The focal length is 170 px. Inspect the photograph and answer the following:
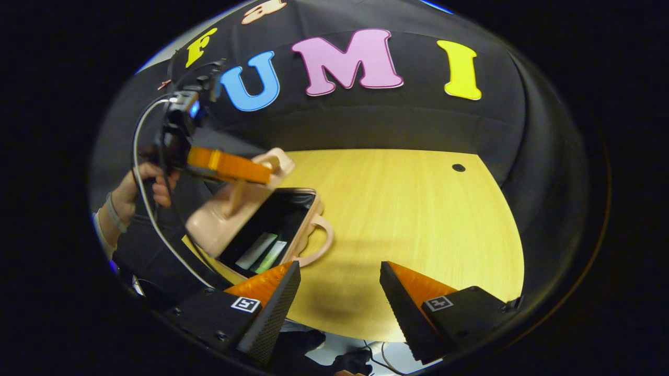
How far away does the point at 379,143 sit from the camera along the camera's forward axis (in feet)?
2.24

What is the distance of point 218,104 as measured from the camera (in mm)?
573

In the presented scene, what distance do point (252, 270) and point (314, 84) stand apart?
28.21 inches

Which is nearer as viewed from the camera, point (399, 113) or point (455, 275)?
point (455, 275)

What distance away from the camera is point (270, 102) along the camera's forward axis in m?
0.58

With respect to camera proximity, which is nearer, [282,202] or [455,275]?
[455,275]

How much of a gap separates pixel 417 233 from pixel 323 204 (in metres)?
0.29

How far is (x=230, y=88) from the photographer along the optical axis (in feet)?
1.65

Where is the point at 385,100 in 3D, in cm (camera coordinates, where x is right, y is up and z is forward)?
(18.0, 38.1, 50.1)

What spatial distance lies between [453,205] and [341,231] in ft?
1.10

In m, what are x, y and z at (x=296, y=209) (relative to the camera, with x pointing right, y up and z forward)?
(-0.119, -0.056, 0.487)

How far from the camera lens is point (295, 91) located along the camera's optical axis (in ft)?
1.77

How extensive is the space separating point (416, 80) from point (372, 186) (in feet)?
1.52

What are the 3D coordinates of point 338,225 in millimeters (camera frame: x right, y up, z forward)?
(8, -101, 440)

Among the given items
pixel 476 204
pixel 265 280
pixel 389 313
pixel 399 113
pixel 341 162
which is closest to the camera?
pixel 265 280

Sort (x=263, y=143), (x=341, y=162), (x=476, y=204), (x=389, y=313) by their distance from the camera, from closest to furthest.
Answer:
(x=389, y=313) < (x=476, y=204) < (x=341, y=162) < (x=263, y=143)

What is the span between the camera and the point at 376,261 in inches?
13.19

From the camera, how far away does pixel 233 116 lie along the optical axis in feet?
2.12

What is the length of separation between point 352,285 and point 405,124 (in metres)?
0.63

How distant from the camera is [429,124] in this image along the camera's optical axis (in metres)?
0.53

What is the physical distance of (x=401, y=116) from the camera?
540 millimetres

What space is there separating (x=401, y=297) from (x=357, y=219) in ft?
1.19

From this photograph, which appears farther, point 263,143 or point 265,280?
point 263,143
